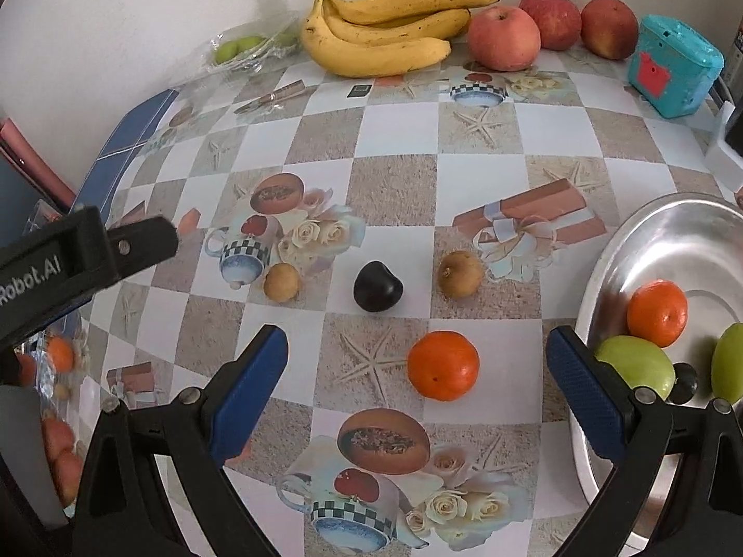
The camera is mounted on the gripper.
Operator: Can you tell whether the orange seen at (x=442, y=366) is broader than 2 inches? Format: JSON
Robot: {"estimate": false}
